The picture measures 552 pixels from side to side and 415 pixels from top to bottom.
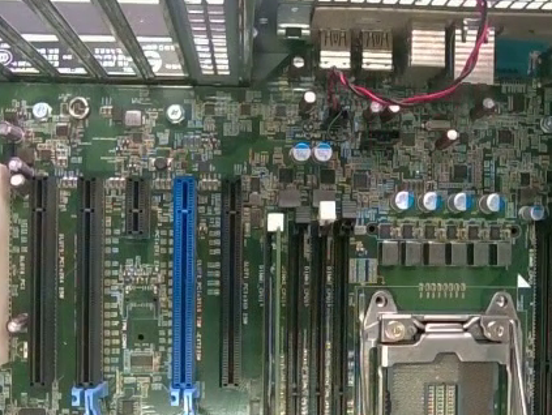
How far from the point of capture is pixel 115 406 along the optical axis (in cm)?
22.0

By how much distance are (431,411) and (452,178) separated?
0.107m

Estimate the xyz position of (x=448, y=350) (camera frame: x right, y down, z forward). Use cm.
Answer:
(7.6, 6.3, 22.3)

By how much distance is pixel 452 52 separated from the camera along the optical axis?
0.707 feet

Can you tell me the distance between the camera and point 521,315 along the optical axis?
9.27 inches

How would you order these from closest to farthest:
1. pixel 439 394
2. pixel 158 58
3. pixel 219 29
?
pixel 219 29
pixel 158 58
pixel 439 394

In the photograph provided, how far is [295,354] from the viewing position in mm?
225

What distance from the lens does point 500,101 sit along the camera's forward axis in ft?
0.798

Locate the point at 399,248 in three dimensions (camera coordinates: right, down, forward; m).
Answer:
(0.056, 0.019, 0.232)

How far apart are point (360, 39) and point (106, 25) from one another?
0.106m

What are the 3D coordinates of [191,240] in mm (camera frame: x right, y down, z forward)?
(-36, 14, 219)

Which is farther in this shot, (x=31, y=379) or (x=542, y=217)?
(x=542, y=217)

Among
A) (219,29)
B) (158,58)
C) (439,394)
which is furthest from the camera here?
(439,394)

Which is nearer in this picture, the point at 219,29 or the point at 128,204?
the point at 219,29

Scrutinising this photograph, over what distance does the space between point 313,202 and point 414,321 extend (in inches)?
2.74

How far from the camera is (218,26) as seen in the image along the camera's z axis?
17.4 cm

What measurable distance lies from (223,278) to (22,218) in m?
0.093

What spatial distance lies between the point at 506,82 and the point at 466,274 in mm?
91

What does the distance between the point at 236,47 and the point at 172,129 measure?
0.055m

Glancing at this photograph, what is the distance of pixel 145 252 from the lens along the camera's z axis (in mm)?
227

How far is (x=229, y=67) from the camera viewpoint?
21.3 cm

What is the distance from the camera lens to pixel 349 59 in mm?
224
